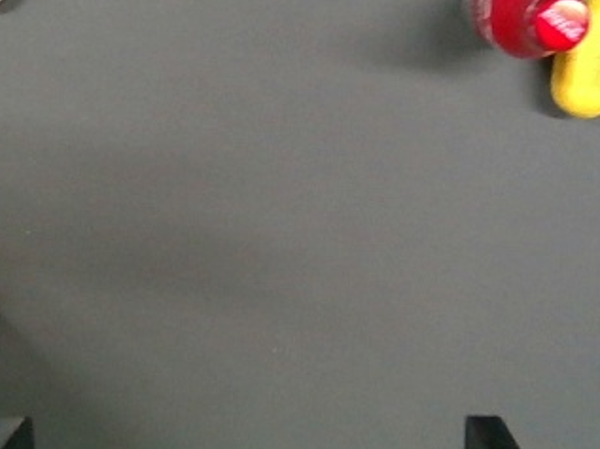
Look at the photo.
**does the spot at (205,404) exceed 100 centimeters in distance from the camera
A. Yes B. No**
B. No

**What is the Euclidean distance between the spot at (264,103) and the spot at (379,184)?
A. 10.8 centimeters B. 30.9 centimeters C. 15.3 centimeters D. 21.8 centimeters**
A. 10.8 centimeters

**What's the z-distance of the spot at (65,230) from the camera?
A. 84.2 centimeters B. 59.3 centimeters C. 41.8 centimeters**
B. 59.3 centimeters

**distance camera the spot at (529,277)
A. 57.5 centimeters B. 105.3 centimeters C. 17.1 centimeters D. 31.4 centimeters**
A. 57.5 centimeters

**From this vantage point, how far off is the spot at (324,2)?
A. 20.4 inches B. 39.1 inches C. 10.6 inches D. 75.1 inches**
A. 20.4 inches

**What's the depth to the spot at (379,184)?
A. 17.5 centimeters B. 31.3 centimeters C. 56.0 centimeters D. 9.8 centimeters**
C. 56.0 centimeters

